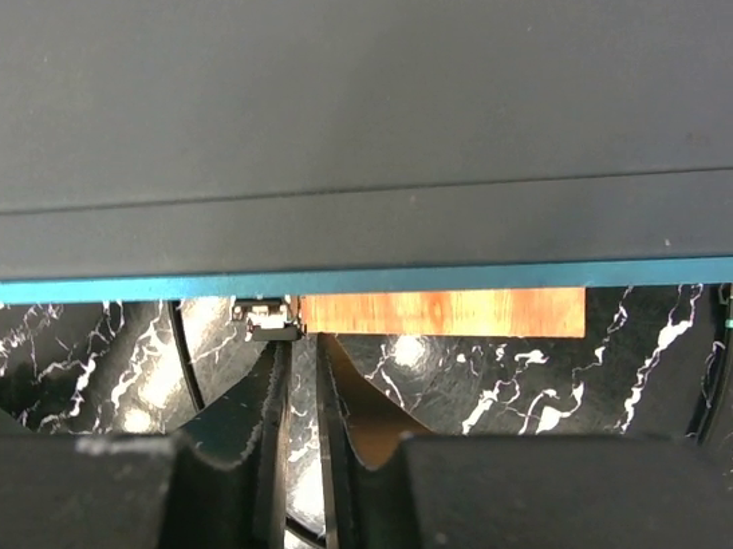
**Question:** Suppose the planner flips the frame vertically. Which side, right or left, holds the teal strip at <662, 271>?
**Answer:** right

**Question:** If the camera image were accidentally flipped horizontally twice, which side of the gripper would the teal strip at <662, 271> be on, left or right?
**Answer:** right

